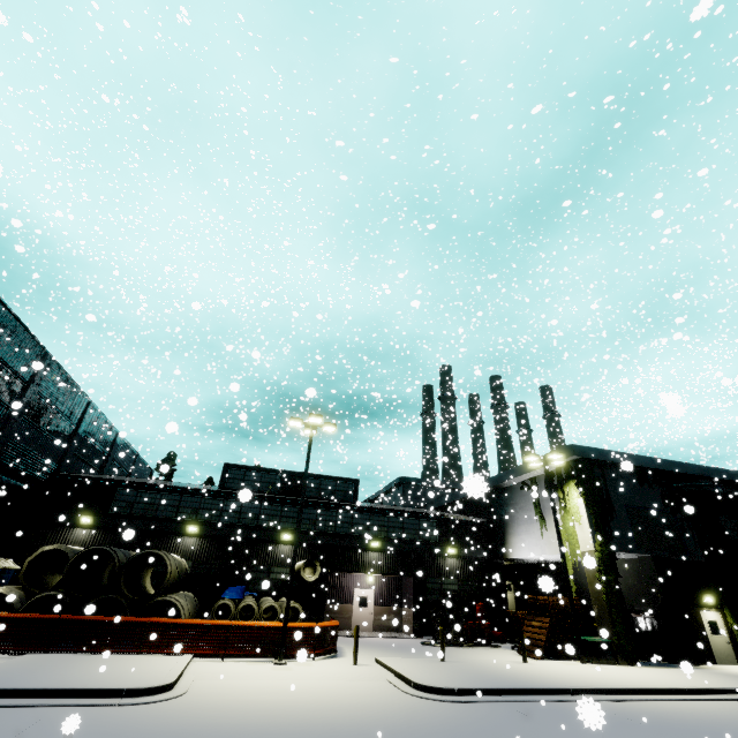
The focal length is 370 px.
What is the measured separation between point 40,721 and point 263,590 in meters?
16.4

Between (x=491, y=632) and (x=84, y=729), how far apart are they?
80.0 ft

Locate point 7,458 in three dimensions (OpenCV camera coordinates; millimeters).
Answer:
(-22518, 5567, 22984)

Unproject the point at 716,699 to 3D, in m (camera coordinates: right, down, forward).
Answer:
(12.51, 11.89, 13.28)

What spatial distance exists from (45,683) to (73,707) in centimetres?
153

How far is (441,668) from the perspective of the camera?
570 inches

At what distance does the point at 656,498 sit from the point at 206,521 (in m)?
28.9

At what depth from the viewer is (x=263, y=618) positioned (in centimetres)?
1934

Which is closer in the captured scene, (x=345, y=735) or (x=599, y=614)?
(x=345, y=735)

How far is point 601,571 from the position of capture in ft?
64.0

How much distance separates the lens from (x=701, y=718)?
11.0 meters

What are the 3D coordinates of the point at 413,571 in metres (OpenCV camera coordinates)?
(3.12, 14.24, 25.97)

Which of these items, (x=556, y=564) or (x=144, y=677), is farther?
(x=556, y=564)

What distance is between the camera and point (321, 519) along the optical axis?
26.1m

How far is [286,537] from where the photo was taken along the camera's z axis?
24.6 meters

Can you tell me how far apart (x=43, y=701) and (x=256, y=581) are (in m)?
15.3

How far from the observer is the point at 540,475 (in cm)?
2570

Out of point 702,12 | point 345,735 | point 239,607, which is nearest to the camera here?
point 702,12

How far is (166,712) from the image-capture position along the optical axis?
9.00 metres

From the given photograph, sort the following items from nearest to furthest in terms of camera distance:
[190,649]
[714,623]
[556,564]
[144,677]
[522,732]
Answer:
1. [522,732]
2. [144,677]
3. [190,649]
4. [714,623]
5. [556,564]

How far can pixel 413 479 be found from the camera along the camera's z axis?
50156mm

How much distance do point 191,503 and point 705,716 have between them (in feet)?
84.0
